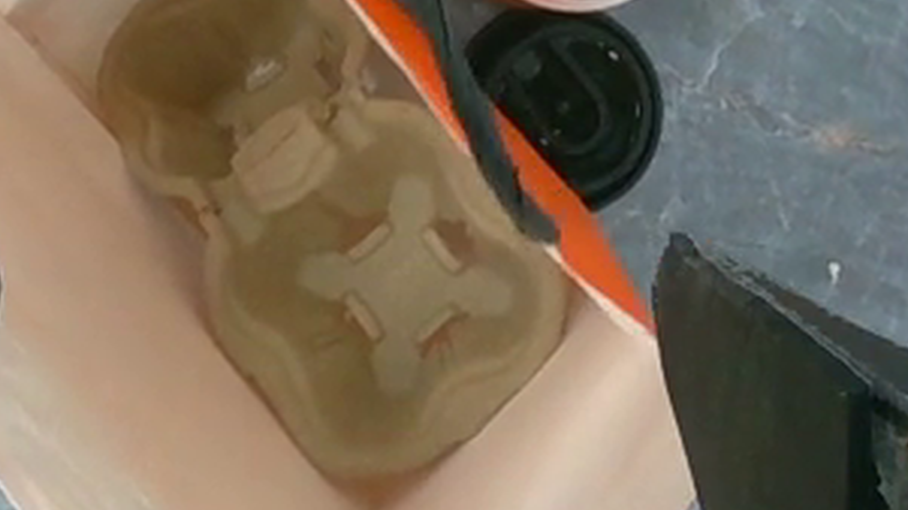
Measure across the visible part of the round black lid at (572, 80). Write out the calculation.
True size: about 8.2 cm
Endpoints: (510, 12), (646, 161)
Size in the image = sqrt((646 - 510)^2 + (161 - 12)^2) = 202 px
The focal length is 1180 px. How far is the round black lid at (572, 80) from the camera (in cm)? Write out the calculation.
Distance = focal length * true size / size in the image = 1180 * 8.2 / 202 = 47.9 cm
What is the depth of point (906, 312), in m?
0.502
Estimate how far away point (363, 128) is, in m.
0.385
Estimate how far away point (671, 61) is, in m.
0.500
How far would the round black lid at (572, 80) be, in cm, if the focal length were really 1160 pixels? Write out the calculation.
Distance = focal length * true size / size in the image = 1160 * 8.2 / 202 = 47.1 cm
